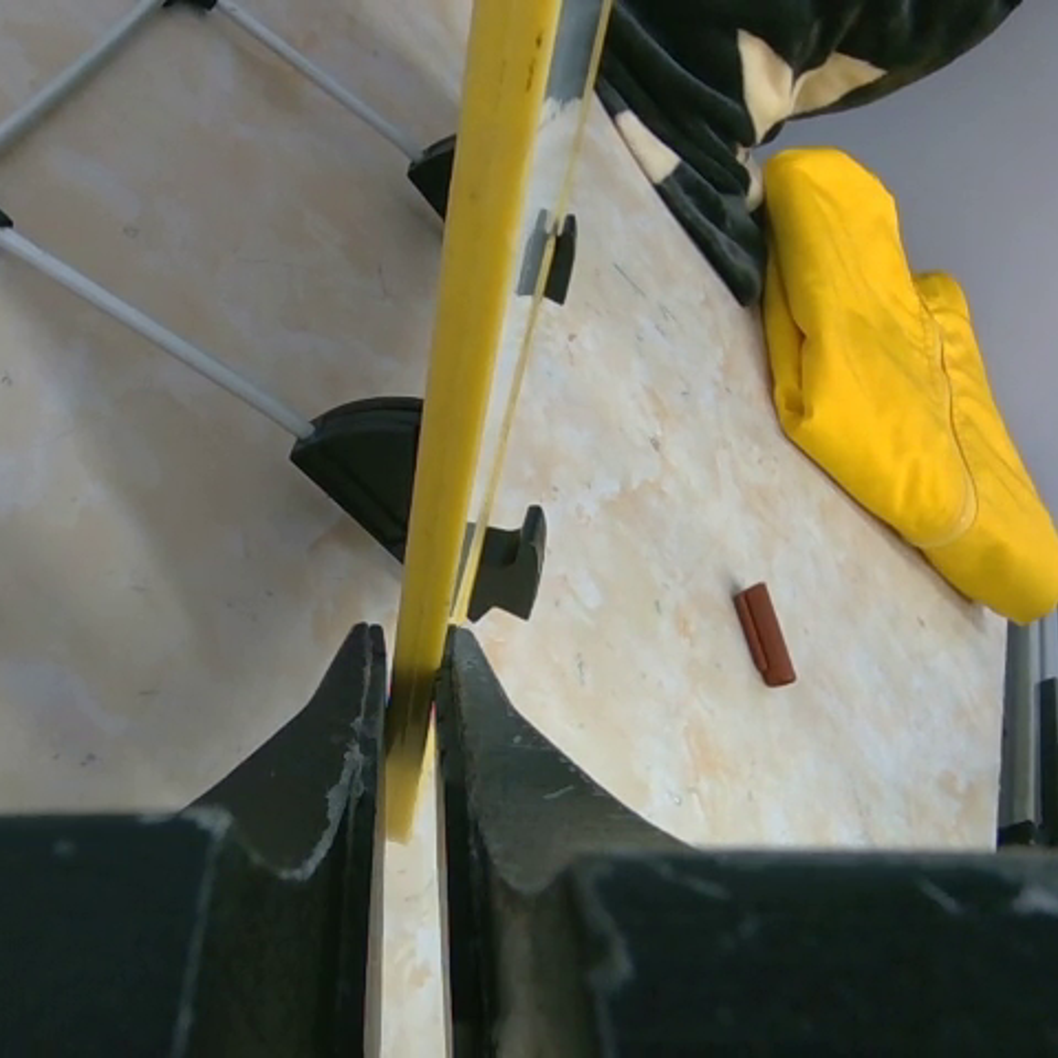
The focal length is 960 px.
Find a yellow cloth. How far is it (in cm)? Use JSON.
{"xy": [887, 408], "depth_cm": 53.0}
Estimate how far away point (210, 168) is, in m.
0.274
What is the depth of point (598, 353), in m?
0.400
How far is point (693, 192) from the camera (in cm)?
55.7
